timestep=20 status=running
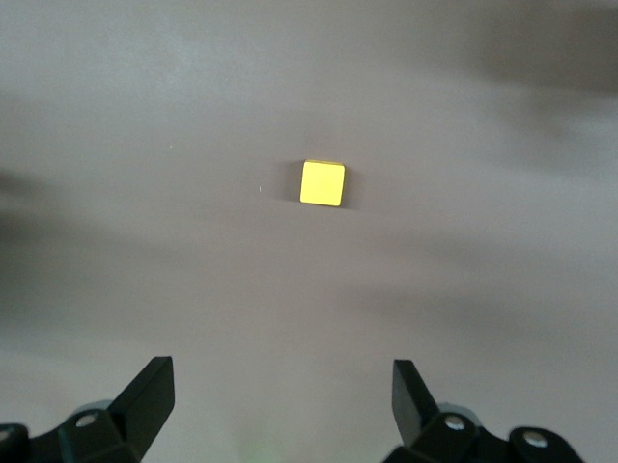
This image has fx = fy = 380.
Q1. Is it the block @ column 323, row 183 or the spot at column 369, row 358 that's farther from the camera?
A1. the spot at column 369, row 358

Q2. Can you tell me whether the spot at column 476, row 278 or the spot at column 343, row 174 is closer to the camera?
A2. the spot at column 343, row 174

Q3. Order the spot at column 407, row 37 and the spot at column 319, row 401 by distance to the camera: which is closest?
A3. the spot at column 407, row 37

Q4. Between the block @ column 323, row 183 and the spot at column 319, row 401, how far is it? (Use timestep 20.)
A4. roughly 35.5 cm

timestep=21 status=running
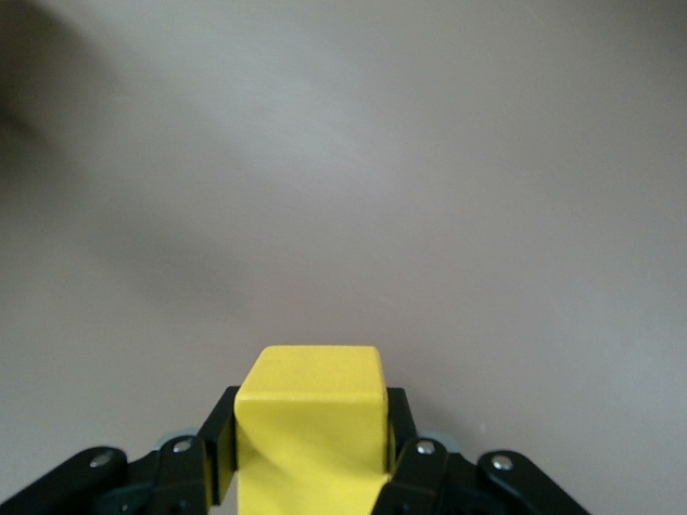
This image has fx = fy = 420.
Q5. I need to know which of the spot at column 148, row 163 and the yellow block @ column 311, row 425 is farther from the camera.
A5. the spot at column 148, row 163

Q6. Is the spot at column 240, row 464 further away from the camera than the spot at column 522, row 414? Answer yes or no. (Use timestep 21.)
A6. no

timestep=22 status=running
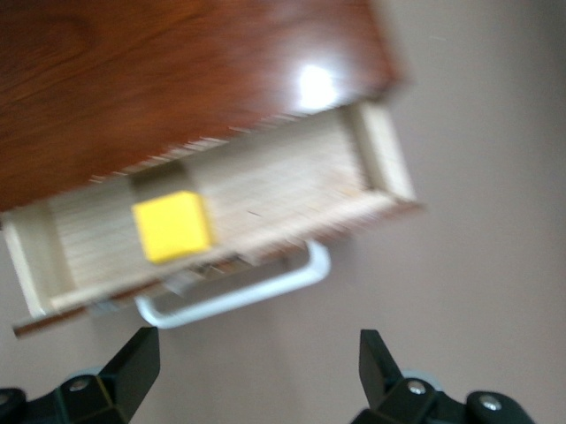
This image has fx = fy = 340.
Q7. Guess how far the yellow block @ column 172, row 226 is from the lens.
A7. roughly 27.4 cm

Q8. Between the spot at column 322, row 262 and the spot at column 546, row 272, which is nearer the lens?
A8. the spot at column 322, row 262

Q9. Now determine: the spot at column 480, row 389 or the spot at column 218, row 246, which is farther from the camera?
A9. the spot at column 480, row 389

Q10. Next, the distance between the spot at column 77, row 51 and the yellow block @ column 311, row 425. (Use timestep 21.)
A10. roughly 39.4 cm

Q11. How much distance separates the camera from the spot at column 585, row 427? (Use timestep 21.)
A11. roughly 33.6 cm

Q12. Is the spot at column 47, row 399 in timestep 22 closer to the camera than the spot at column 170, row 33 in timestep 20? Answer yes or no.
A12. yes

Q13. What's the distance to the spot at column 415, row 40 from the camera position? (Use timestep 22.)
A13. roughly 45.9 cm

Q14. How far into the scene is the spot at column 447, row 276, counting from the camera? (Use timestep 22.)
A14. roughly 45.3 cm

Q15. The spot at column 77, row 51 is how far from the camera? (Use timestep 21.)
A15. roughly 36.2 cm

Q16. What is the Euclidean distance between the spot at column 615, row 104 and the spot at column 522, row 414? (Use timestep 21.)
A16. roughly 26.1 cm

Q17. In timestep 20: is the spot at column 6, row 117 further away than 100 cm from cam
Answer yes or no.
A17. no

